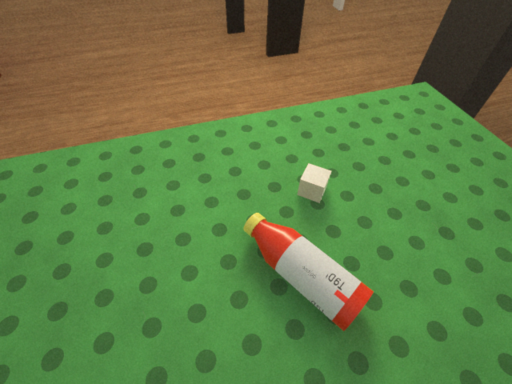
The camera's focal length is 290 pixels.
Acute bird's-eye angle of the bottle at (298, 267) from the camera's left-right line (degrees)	44
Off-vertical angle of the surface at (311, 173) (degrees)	90
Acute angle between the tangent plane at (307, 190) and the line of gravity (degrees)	0
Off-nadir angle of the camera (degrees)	39
